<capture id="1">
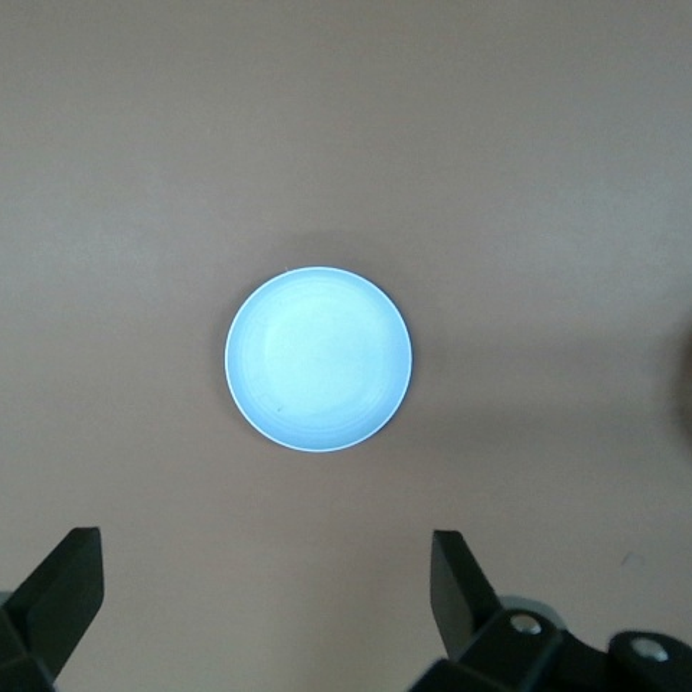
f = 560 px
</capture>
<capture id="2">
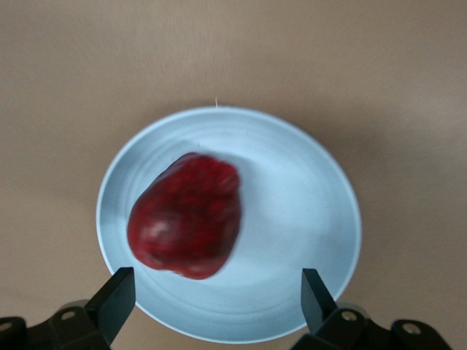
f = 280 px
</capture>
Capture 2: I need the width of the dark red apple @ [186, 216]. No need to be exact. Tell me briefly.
Looks like 7 cm.
